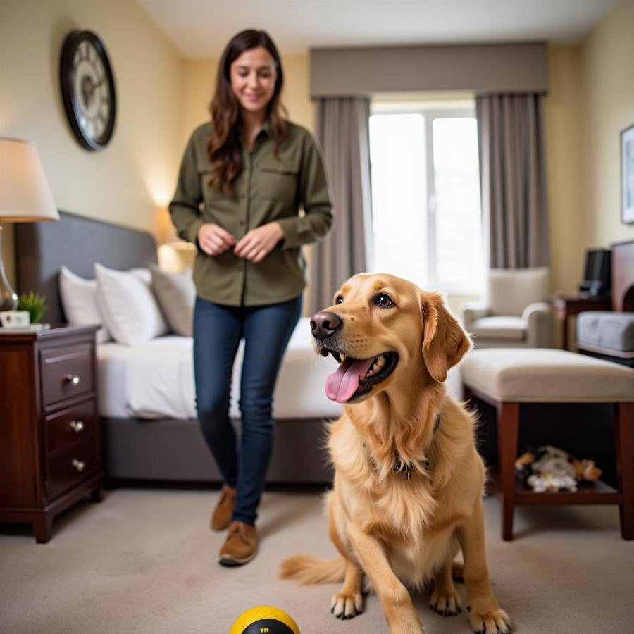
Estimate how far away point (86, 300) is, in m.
2.809
